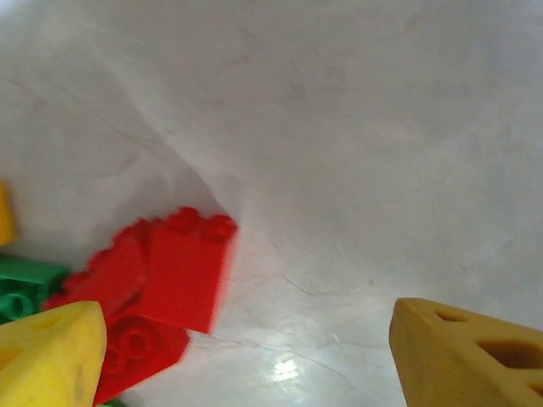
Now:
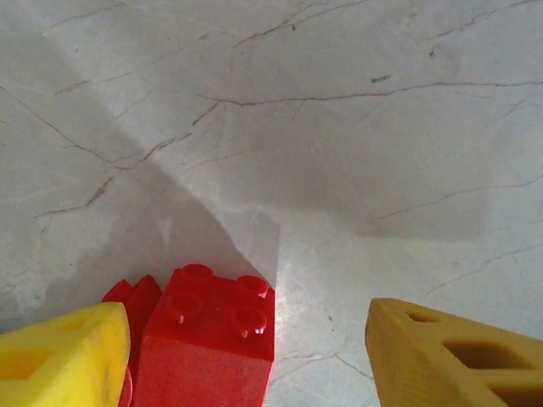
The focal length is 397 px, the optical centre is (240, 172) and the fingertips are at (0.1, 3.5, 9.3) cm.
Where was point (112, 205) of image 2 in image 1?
[138, 170]
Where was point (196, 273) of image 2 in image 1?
[186, 213]
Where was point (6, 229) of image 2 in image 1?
[70, 188]
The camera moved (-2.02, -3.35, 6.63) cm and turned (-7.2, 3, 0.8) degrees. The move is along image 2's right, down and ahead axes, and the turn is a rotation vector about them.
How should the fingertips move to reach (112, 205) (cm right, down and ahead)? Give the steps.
Match in image 1: (138, 170)
Lens distortion: small
Without the rotation = (138, 170) rotated by (7.2, -3, -0.8) degrees = (114, 121)
Shift in y = 121 - 205 = -84 px
Pixels from centre = 121 - 172 = -51 px
Depth = (focal length × move down - pixels from centre × move ahead) / shift = (397 × (-3.35) - (-51) × 6.63) / (-84) = (-1329.95 - (-338.13)) / (-84) = -991.82 / (-84) = 11.8 cm
Right of the camera = (x - centre x) × depth / focal length = (112 - 240) × 11.8 / 397 = -3.8 cm
Down from the camera = (y - centre y) × depth / focal length = (205 - 172) × 11.8 / 397 = 1.0 cm
From the fingertips = (right, down, depth) - fingertips = (-3.8, 1.0, 11.8) - (0.1, 3.5, 9.3) = (-3.9, -2.5, 2.5) cm
If I closed now, would that point be between the fingertips? no
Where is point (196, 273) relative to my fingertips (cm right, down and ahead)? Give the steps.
Match in image 1: (186, 213)
Lens distortion: small
Without the rotation = (186, 213) rotated by (7.2, -3, -0.8) degrees = (165, 164)
Shift in y = 164 - 273 = -109 px
Pixels from centre = 164 - 172 = -8 px
Depth = (focal length × move down - pixels from centre × move ahead) / shift = (397 × (-3.35) - (-8) × 6.63) / (-109) = (-1329.95 - (-53.04)) / (-109) = -1276.91 / (-109) = 11.7 cm
Right of the camera = (x - centre x) × depth / focal length = (196 - 240) × 11.7 / 397 = -1.3 cm
Down from the camera = (y - centre y) × depth / focal length = (273 - 172) × 11.7 / 397 = 3.0 cm
From the fingertips = (right, down, depth) - fingertips = (-1.3, 3.0, 11.7) - (0.1, 3.5, 9.3) = (-1.4, -0.5, 2.4) cm
If I closed now, would that point be between the fingertips? no
